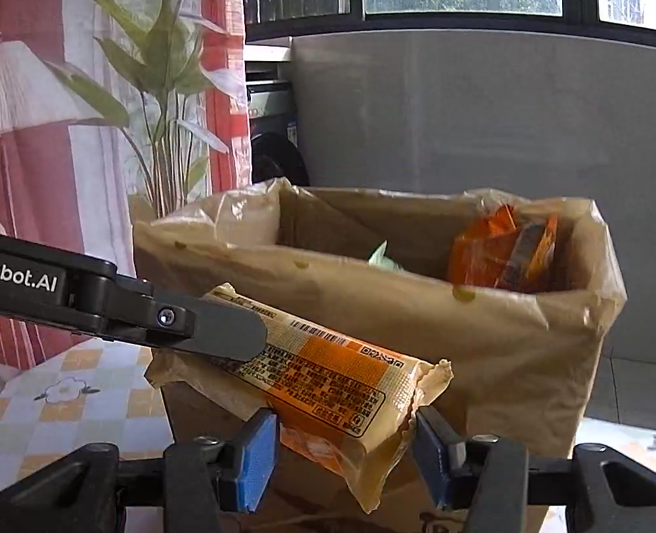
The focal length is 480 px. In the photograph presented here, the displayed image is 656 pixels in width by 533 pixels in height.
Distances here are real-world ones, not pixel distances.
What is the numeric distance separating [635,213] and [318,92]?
41.61 inches

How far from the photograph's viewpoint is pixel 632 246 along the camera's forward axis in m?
1.266

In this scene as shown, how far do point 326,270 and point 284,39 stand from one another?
1.461 m

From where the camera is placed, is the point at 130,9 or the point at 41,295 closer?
the point at 41,295

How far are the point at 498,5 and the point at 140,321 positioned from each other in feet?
5.162

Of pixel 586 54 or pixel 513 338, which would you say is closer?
pixel 513 338

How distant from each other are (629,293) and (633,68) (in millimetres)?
682

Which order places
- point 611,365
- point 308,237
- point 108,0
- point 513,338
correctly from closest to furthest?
point 513,338 → point 308,237 → point 108,0 → point 611,365

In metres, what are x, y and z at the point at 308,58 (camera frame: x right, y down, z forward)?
(-0.065, -0.681, 1.506)

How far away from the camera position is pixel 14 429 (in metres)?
0.445

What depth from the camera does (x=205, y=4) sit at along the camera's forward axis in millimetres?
752

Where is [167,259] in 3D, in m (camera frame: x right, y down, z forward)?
(-0.102, -0.005, 0.303)

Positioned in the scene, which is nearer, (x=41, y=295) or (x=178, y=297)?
(x=41, y=295)

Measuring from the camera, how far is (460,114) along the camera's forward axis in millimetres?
1367

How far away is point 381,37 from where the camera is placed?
1.387 m

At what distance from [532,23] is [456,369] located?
143.5 cm

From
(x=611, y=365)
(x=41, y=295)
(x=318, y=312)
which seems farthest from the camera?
(x=611, y=365)

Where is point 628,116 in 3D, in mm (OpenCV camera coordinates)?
(840, -437, 1150)

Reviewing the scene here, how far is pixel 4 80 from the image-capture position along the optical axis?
1.615 feet

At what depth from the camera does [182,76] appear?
753mm

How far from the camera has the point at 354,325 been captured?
24.6 cm

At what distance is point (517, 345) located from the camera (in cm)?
20.8

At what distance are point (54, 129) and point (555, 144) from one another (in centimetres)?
124.8
